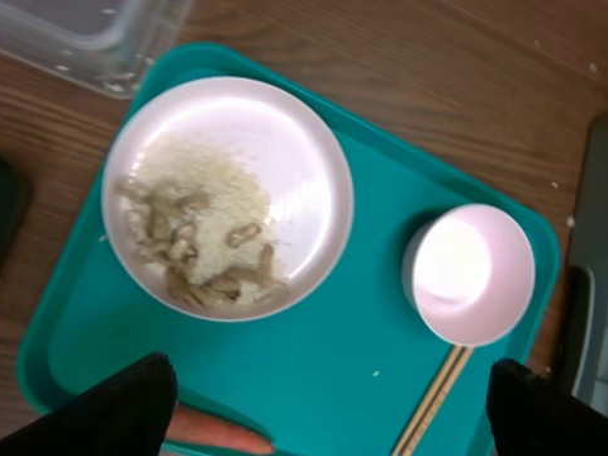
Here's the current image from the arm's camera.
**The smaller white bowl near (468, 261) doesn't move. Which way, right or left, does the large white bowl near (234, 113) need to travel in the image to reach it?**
right

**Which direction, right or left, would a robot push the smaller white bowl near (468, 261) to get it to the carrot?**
left

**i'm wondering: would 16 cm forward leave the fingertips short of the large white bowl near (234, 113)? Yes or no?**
yes

